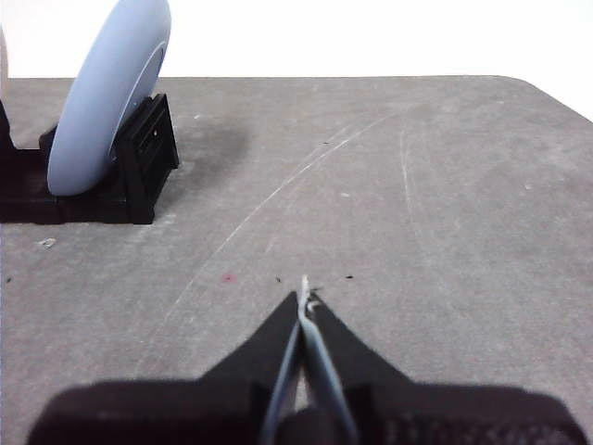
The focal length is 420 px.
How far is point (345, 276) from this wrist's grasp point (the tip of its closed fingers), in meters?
0.18

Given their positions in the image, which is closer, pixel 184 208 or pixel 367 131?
pixel 184 208

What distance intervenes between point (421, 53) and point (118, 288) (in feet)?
2.06

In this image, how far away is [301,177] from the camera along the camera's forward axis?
17.02 inches

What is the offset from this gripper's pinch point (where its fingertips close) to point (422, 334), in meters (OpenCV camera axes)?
(0.075, 0.046, 0.131)

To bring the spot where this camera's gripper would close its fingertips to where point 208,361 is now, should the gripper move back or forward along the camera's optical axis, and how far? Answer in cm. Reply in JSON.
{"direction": "forward", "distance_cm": 11.3}

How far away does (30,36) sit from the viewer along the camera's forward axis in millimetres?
672

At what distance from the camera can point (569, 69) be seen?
0.73 metres

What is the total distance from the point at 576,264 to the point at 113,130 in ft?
1.19

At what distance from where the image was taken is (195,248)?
334 millimetres

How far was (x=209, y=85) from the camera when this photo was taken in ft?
2.23

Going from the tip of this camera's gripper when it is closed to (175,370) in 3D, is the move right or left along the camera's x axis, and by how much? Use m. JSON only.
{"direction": "left", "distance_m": 0.074}

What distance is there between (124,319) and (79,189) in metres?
0.12

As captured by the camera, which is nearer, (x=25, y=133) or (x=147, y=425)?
(x=147, y=425)

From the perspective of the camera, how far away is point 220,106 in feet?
1.98

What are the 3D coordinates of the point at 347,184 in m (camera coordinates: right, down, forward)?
(0.044, -0.037, 0.420)

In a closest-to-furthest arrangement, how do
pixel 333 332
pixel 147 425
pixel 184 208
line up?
pixel 147 425, pixel 333 332, pixel 184 208

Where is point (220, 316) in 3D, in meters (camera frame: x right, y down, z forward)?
(-0.055, 0.063, 0.275)

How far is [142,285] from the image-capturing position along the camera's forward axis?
0.30m

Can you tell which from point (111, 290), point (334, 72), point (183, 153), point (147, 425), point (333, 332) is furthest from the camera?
point (334, 72)

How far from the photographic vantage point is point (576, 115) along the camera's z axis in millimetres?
583

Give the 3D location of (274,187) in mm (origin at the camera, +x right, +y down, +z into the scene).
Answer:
(-29, -33, 415)

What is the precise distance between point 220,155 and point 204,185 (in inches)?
2.77

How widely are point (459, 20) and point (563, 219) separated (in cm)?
45.1

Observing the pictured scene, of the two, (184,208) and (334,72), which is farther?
(334,72)

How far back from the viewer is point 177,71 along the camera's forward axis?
715mm

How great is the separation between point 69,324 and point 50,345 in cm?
1.7
